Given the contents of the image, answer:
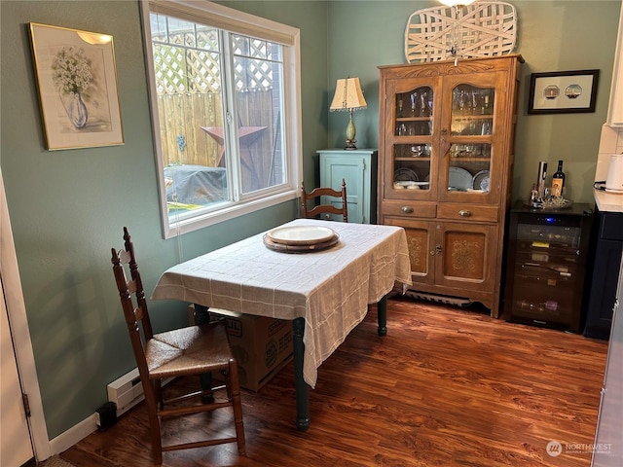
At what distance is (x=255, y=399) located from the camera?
249 cm

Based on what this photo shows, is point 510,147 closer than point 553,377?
No

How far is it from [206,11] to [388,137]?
5.38ft

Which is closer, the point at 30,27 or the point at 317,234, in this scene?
the point at 30,27

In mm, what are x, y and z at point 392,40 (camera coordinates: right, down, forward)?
(691, -1643, 3877)

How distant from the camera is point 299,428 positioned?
223 cm

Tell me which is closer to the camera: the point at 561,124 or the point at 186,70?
the point at 186,70

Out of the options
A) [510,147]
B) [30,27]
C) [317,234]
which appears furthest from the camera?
[510,147]

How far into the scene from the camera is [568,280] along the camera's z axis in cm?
318

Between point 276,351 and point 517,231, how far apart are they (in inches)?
75.5

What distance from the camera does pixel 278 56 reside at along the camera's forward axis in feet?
11.9

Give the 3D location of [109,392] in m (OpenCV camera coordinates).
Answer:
(-1.03, 0.81, 2.32)

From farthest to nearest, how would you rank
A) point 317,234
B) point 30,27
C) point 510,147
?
point 510,147
point 317,234
point 30,27

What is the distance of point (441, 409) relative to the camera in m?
2.38

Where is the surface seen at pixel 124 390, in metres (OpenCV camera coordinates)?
(-0.96, 0.81, 2.34)

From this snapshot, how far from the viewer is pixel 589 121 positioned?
3326mm

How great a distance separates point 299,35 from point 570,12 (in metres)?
2.00

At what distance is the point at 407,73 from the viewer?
3.46 metres

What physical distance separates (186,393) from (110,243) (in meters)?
0.94

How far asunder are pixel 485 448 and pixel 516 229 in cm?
169

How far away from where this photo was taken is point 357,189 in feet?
12.8

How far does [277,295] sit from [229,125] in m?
1.61

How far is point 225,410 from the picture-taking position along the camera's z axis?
2430mm
